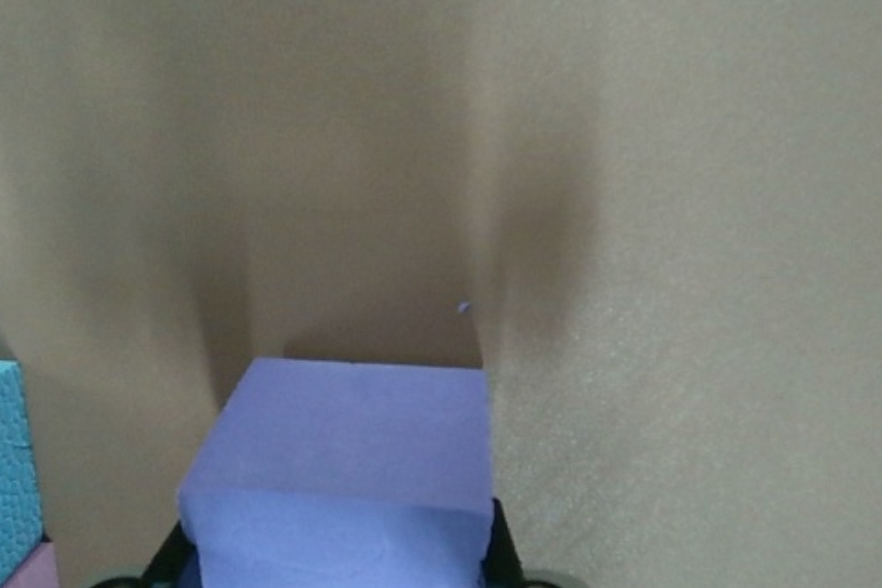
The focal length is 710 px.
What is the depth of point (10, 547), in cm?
19.6
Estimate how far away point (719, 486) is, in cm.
18.2
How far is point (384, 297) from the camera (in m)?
0.18
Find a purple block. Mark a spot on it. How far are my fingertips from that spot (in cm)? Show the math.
Where the fingertips would meet: at (345, 558), depth ≈ 16.4 cm
Purple block: at (337, 488), depth ≈ 12.9 cm
Ahead = object depth - fingertip depth = 12.9 - 16.4 = -3.5 cm
Right of the fingertips ≈ 0.1 cm
Down from the fingertips ≈ -2.6 cm
Straight-line distance = √(ahead² + right² + down²) = √((-3.5)² + 0.1² + (-2.6)²) = 4.4 cm
